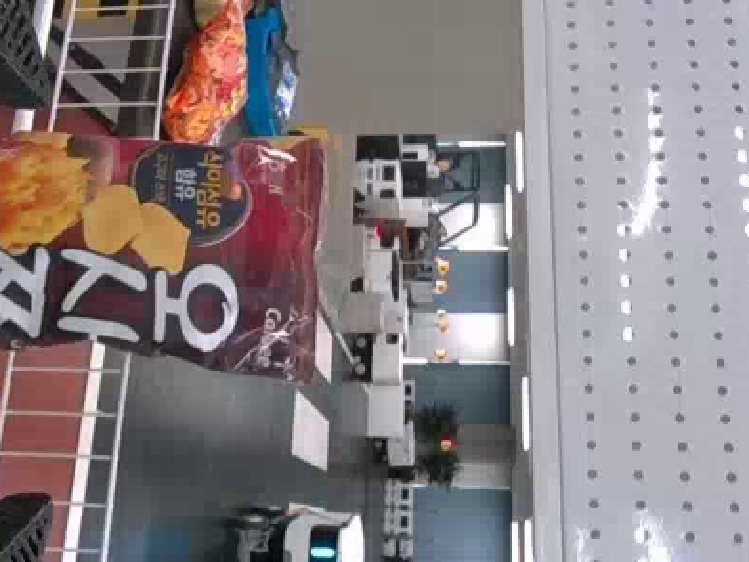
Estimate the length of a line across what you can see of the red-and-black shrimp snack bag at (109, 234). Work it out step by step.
Real size ≈ 11.6 cm
Opposite edges: (104, 340), (114, 140)
Size in pixels = √((114 - 104)² + (340 - 140)²) = 200 px
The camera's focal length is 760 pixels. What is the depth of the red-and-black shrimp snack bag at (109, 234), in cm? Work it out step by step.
Distance from the camera = focal length · real size / size in pixels = 760 · 11.6 / 200 = 44.1 cm
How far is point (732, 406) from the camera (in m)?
0.419
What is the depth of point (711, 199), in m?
0.450
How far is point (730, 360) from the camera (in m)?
0.425
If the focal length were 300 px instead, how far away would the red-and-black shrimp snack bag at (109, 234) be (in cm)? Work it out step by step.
Distance from the camera = focal length · real size / size in pixels = 300 · 11.6 / 200 = 17.4 cm
